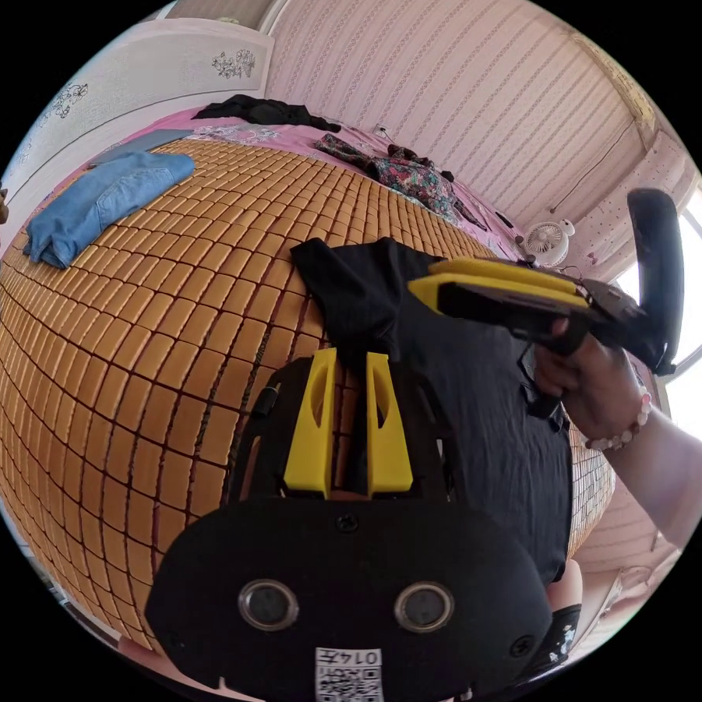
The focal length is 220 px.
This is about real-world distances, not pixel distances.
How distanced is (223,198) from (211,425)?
0.307 m

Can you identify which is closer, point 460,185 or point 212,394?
point 212,394

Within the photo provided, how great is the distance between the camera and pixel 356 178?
424 mm

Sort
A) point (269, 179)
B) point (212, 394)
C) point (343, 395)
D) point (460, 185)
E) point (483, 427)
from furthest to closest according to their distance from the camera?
1. point (460, 185)
2. point (269, 179)
3. point (483, 427)
4. point (343, 395)
5. point (212, 394)

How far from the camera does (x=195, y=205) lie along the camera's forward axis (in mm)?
220

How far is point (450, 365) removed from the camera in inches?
9.73

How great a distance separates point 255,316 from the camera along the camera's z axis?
0.607ft

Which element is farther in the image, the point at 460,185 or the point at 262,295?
the point at 460,185

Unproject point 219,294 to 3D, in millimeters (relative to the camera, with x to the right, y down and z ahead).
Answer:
(-125, -53, 182)

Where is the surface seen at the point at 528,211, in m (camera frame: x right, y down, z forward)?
(1.512, -1.192, 1.249)

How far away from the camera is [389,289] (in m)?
0.260

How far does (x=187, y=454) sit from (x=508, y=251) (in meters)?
1.067

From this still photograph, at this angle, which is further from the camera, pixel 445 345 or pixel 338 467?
pixel 445 345

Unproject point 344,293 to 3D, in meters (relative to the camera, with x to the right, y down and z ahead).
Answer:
(-0.007, -0.058, 0.217)

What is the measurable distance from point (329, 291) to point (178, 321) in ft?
0.479

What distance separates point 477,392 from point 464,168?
1.780 meters

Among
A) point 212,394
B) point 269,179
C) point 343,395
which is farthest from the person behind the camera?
point 269,179

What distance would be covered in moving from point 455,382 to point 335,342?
0.148 metres

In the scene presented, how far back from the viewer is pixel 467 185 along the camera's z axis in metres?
1.236

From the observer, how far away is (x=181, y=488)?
10.4 cm

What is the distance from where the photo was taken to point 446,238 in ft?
1.465

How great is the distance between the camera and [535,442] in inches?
9.93

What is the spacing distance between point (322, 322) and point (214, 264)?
0.131m
